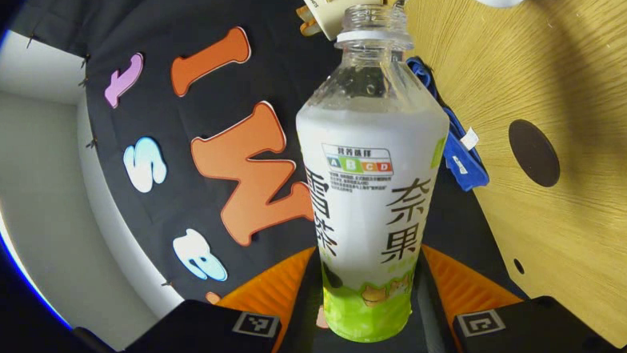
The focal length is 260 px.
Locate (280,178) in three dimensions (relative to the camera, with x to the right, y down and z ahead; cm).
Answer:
(-8.7, 0.8, 66.6)

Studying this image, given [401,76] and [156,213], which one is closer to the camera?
[401,76]

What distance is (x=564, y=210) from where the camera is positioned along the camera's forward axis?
0.685 ft

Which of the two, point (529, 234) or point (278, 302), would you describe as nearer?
point (278, 302)

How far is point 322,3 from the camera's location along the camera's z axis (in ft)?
1.321

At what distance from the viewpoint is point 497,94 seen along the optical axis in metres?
0.245

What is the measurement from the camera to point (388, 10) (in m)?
0.072

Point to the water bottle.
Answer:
(371, 170)

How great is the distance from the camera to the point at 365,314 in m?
0.118

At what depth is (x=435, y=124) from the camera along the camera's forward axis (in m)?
0.072

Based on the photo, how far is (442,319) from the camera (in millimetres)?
71

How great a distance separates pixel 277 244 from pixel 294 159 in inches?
10.63

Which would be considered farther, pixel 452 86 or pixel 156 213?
pixel 156 213

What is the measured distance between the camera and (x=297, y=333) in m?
0.075

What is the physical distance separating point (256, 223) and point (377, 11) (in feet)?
2.217

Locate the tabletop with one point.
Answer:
(621, 114)

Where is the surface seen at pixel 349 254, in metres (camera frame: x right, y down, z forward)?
(0.014, 0.036, 0.100)

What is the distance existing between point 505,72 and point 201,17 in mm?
814

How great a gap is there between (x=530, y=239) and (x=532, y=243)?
12mm
